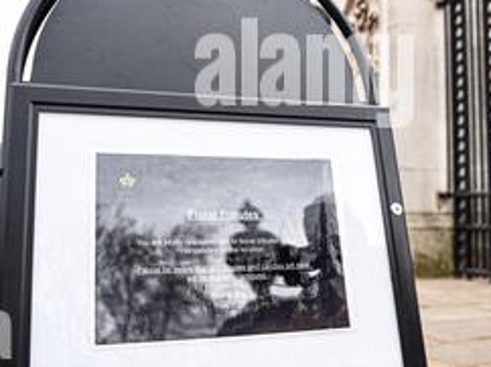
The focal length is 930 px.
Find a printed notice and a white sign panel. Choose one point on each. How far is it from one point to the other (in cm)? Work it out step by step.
Printed notice: at (216, 248), depth ≈ 165.8 cm
White sign panel: at (212, 327), depth ≈ 161.8 cm
Difference across the image ≈ 13.1 cm
Depth difference = 165.8 − 161.8 = 4.0 cm
Distance = √(difference across the image² + depth difference²) = √(13.1² + 4.0²) = 13.7 cm
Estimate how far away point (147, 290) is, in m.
1.609
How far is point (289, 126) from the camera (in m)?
1.782
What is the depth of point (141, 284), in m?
1.607
